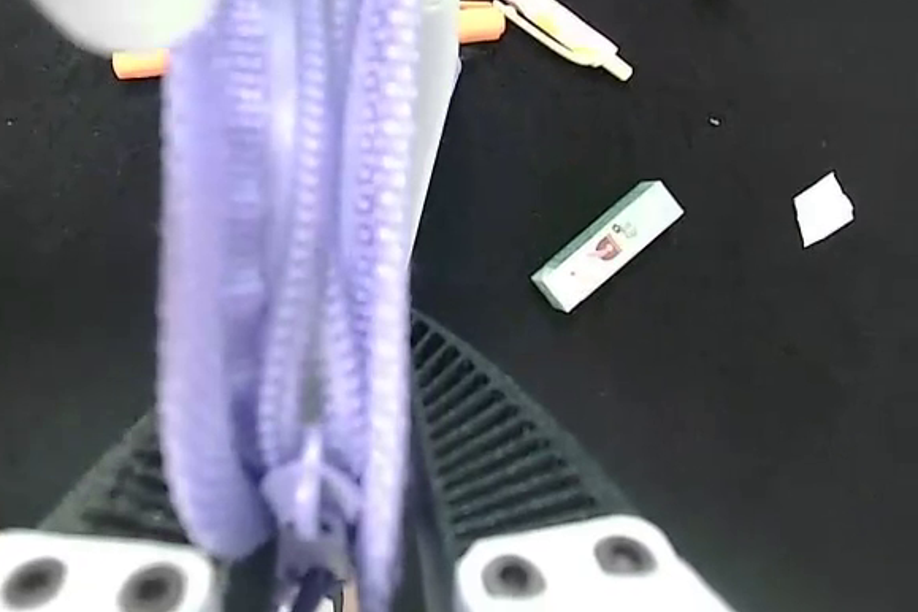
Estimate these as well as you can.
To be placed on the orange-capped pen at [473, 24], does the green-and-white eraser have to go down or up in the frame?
up
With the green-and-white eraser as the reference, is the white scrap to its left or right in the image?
right
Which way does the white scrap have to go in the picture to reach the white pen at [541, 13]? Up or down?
up
